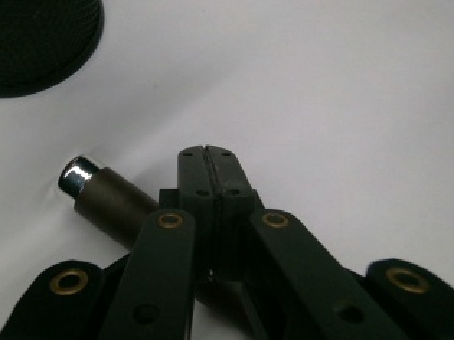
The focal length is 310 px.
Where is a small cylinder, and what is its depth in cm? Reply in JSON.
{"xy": [107, 202], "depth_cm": 10.4}
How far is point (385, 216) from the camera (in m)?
0.128
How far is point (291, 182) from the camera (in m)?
0.130
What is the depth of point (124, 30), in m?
0.147
